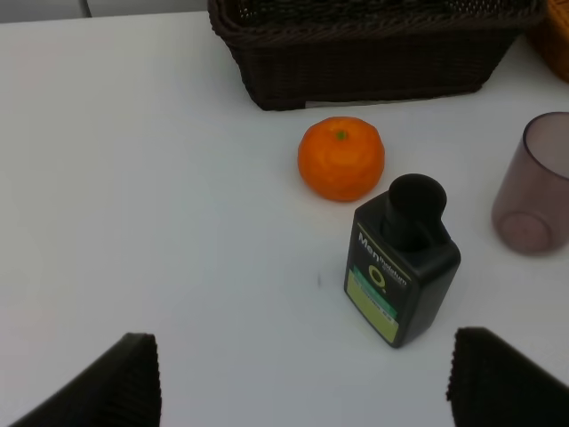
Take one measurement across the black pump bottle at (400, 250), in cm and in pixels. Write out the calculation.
True size ≈ 8.3 cm
Opposite edges: (365, 203), (441, 303)
Size in the image = √((441 − 365)² + (303 − 203)²) = 126 px
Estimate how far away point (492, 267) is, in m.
0.429
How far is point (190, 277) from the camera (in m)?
0.420
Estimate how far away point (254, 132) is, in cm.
51.7
